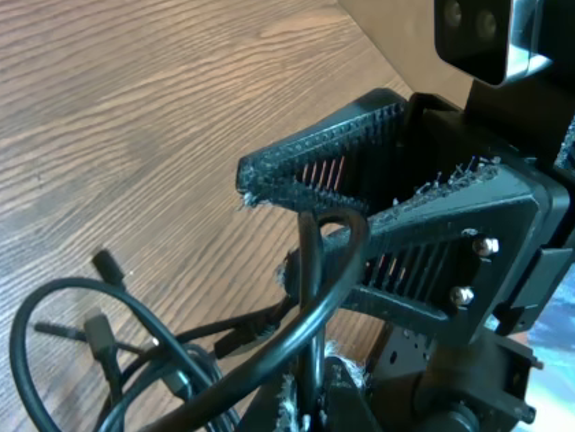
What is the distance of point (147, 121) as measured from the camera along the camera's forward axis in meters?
0.443

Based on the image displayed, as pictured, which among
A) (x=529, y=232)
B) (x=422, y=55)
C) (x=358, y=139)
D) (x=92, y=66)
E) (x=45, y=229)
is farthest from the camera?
(x=422, y=55)

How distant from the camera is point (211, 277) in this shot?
0.407 m

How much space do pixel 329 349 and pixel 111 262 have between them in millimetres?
220

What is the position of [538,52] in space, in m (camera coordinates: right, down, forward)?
(0.081, -0.053, 0.138)

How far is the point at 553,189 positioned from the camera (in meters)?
0.137

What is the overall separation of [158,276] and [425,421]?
0.239 m

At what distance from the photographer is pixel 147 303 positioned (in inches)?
14.39

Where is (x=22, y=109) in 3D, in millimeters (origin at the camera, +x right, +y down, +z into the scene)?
(-217, -88, 379)

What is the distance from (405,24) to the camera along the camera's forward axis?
74.3 centimetres

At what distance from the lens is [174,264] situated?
39.3 centimetres

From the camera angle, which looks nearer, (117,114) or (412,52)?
(117,114)

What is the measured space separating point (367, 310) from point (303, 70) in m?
0.536

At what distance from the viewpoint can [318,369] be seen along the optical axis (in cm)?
8.2

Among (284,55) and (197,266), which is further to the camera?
(284,55)

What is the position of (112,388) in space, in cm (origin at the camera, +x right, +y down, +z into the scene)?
(-12.2, 12.1, 31.9)

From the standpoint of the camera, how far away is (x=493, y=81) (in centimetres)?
14.8

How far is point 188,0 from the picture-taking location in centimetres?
55.4

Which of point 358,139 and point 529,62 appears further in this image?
point 358,139

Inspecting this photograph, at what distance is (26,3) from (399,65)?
1.878ft

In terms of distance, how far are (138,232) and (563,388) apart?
35.5 centimetres

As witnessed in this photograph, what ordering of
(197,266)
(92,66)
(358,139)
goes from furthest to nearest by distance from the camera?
(92,66)
(197,266)
(358,139)

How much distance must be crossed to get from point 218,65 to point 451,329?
0.461 m
